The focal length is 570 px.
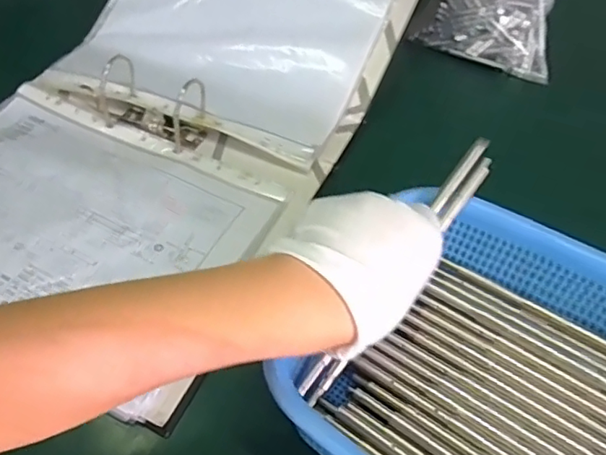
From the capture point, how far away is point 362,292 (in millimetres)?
299

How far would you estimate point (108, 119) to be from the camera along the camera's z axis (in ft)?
1.722

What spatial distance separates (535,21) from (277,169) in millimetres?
317

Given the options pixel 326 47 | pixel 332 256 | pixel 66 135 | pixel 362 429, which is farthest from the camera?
pixel 326 47

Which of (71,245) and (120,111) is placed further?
(120,111)

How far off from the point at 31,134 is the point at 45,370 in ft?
1.146

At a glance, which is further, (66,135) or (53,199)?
(66,135)

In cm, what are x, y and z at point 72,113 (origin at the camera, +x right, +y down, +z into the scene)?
(-22.5, -11.3, 53.1)

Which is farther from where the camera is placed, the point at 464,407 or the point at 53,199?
the point at 53,199

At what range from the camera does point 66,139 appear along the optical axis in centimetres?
51.3

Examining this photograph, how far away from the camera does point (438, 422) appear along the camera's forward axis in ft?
1.163

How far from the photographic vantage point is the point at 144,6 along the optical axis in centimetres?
62.6

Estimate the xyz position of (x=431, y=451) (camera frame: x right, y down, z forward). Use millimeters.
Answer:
(68, 123, 336)

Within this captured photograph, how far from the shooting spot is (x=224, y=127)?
527 millimetres

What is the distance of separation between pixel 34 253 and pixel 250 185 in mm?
188

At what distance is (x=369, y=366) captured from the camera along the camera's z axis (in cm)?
37.2

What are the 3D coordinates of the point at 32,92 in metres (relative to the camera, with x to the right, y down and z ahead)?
(-0.272, -0.137, 0.540)

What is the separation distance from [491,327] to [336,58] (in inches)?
12.07

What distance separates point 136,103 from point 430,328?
34.3cm

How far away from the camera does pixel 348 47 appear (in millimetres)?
584

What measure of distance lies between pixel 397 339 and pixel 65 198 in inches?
11.30

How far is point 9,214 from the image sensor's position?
44.2cm

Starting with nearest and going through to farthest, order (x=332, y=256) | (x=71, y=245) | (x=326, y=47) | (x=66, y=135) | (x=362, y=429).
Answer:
1. (x=332, y=256)
2. (x=362, y=429)
3. (x=71, y=245)
4. (x=66, y=135)
5. (x=326, y=47)
